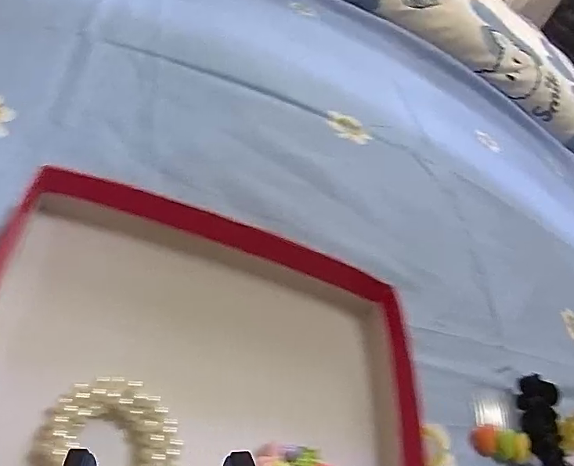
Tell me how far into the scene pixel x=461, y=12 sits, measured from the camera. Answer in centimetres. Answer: Around 84.7 cm.
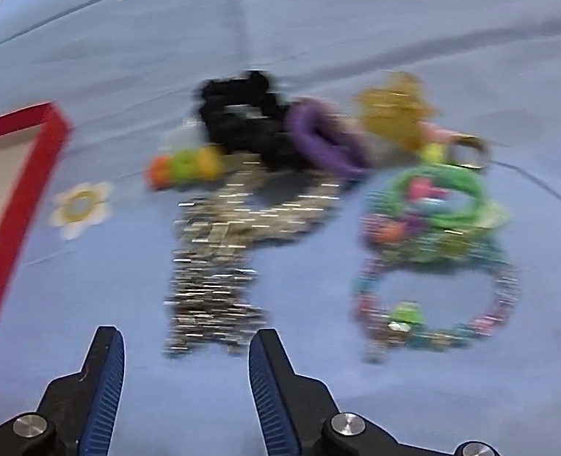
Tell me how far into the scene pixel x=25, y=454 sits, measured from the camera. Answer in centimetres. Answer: Around 6.4 cm.
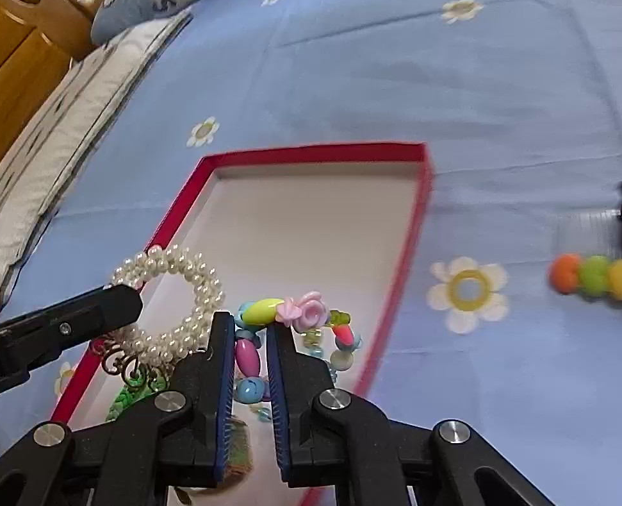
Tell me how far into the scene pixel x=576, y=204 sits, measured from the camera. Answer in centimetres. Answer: Around 19.9 cm.
